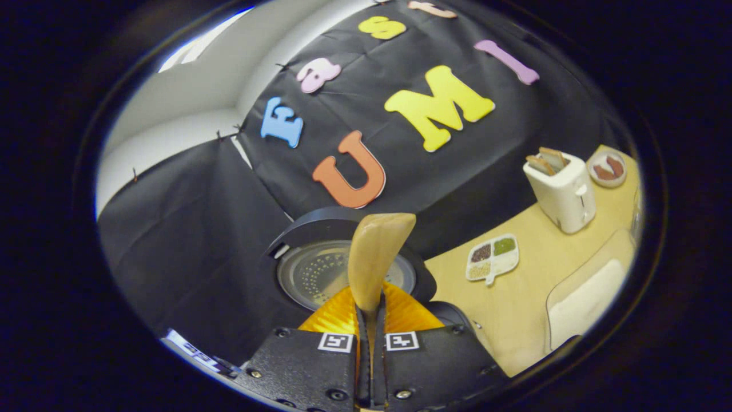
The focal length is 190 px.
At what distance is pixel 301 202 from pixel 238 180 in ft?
1.286

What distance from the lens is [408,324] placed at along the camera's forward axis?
0.079 metres

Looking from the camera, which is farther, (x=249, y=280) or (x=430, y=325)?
(x=249, y=280)

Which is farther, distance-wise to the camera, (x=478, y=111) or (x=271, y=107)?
(x=271, y=107)

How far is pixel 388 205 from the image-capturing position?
28.15 inches

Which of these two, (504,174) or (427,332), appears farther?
(504,174)

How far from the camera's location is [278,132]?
80.8cm

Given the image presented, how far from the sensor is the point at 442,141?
57.6 cm

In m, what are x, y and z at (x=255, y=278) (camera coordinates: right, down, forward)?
(-0.564, 0.396, 0.749)

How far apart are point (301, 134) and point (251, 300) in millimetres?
946

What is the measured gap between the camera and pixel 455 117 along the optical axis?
0.524 m

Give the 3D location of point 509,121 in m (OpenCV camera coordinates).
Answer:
(0.513, -0.364, 0.430)

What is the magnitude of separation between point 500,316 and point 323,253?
38.0 centimetres

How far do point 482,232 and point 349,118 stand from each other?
2.446 ft

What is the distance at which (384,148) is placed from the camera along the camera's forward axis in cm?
66.3

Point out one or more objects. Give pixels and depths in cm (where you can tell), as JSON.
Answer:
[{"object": "toaster", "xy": [563, 189]}, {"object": "wooden spoon", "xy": [374, 258], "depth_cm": 9.3}, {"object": "rice cooker", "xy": [321, 269]}, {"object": "small plate", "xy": [607, 166]}]

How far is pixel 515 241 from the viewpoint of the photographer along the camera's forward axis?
0.392 metres

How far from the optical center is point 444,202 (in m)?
0.629
